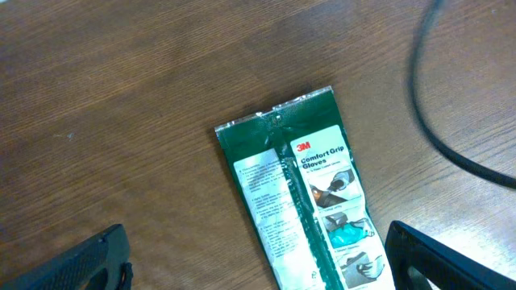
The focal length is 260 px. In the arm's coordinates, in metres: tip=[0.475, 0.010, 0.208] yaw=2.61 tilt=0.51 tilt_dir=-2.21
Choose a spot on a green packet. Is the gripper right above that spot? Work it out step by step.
Green packet: at (285, 145)
Going straight down, the gripper lands at: (247, 184)
Offset right in the image ≈ 0.044 m
Offset up in the image ≈ 0.045 m
Image right, in the arm's axes = (cos(yaw), sin(yaw)) = (cos(2.61), sin(2.61)) = (-0.862, 0.507)
Image up, in the arm's axes = (-sin(yaw), cos(yaw)) = (-0.507, -0.862)
Move = offset right × image right + offset up × image up = 0.044 × (-0.862, 0.507) + 0.045 × (-0.507, -0.862) = (-0.061, -0.016) m
Goal = tip + move = (0.475, 0.010) + (-0.061, -0.016) = (0.414, -0.006) m
Length of the move = √((-0.061)² + (-0.016)²) = 0.063 m
Lined up (within 0.02 m)? 0.063 ≥ 0.02, so no
